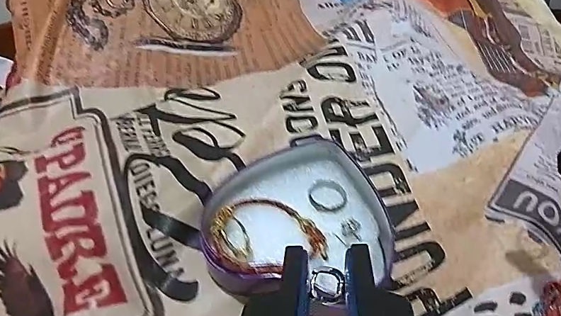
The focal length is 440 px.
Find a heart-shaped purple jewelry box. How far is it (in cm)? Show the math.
Position in the image: (299, 217)
Edges: (225, 290), (373, 187)
Size in the image = sqrt((373 - 225)^2 + (290 - 187)^2) = 180 px
Actual size ≈ 9.9 cm
Depth = focal length * actual size / size in the image = 440 * 9.9 / 180 = 24.2 cm
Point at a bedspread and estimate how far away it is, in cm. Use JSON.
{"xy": [470, 133], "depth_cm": 30.8}
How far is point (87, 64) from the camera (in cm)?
39.7
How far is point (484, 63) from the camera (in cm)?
45.1
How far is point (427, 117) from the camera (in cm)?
32.7
